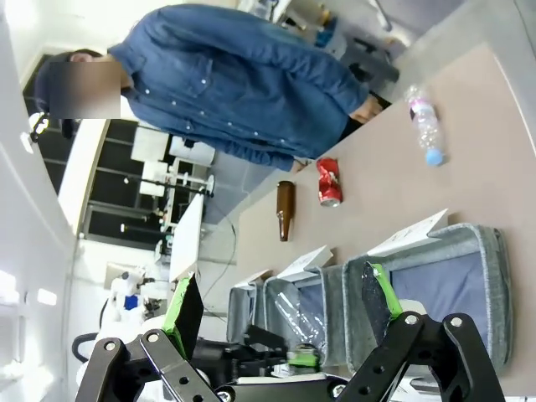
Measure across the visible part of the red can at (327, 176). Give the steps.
Actual span ~ 13.1 cm
Edges: (325, 157), (332, 206)
Span in the image = sqrt((332 - 325)**2 + (206 - 157)**2) = 49 px
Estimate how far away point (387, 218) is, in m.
0.599
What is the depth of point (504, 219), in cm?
36.5
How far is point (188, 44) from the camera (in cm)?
65.3
